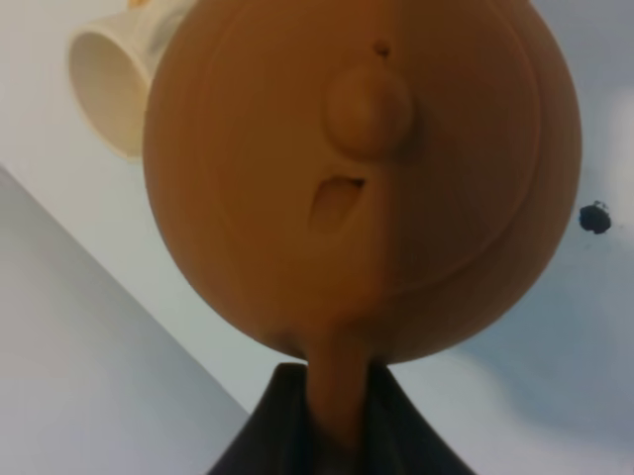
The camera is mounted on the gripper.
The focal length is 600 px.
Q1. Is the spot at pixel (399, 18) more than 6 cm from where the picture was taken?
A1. Yes.

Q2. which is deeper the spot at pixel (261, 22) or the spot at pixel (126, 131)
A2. The spot at pixel (126, 131).

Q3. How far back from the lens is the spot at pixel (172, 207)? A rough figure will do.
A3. 10 cm.

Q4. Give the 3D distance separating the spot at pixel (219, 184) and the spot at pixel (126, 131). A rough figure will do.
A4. 18 cm.

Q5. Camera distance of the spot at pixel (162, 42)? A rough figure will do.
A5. 23 cm.

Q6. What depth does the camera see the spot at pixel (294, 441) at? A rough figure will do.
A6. 9 cm.

